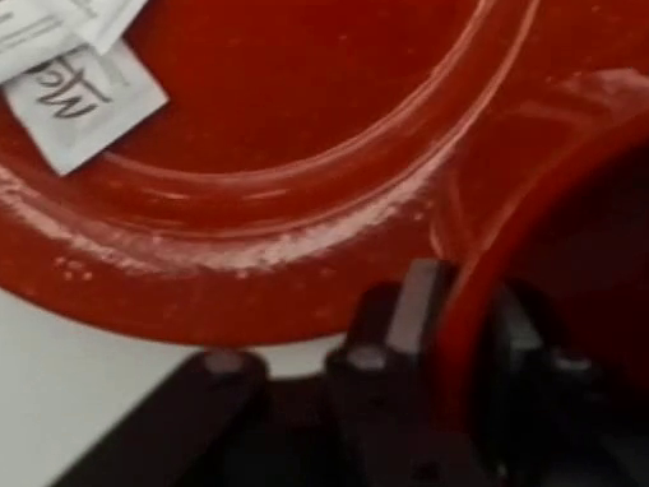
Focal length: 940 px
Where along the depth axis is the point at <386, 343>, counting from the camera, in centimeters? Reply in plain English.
The distance from the camera to the point at <386, 343> is 13.8 cm.
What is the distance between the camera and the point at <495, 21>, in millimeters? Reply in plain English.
Looking through the camera, the point at <495, 21> is about 257 mm away.
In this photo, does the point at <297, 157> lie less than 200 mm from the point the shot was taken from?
No.
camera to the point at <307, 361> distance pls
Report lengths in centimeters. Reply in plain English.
The point at <307, 361> is at a depth of 29.6 cm.
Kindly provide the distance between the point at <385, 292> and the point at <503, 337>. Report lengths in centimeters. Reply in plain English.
Going straight from the point at <385, 292> to the point at <503, 337> covers 2.8 cm.
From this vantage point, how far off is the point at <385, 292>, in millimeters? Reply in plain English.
The estimated depth of the point at <385, 292> from the camera is 165 mm.
